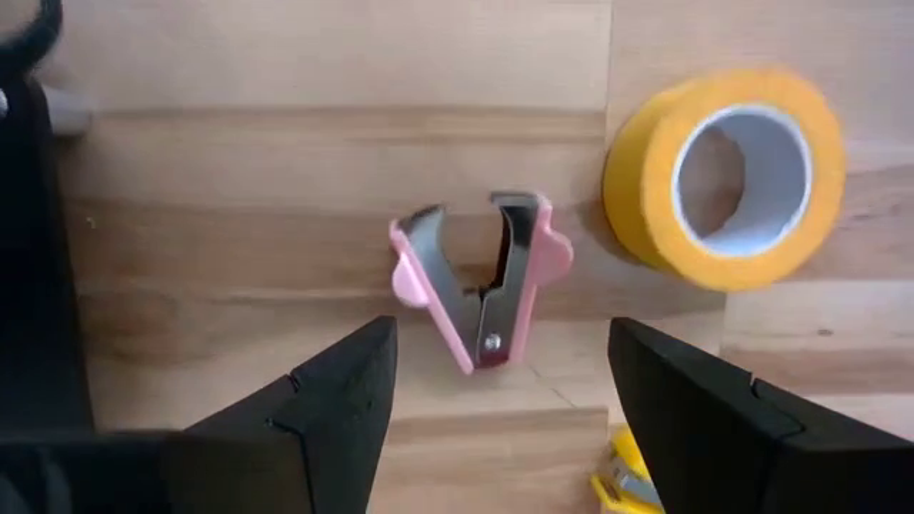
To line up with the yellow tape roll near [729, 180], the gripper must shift right.
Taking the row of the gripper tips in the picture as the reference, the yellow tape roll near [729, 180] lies above it.
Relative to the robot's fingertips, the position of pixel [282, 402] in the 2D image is lower.
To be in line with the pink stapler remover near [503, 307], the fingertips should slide 0.3 centimetres right.
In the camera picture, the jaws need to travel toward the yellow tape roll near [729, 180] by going up.
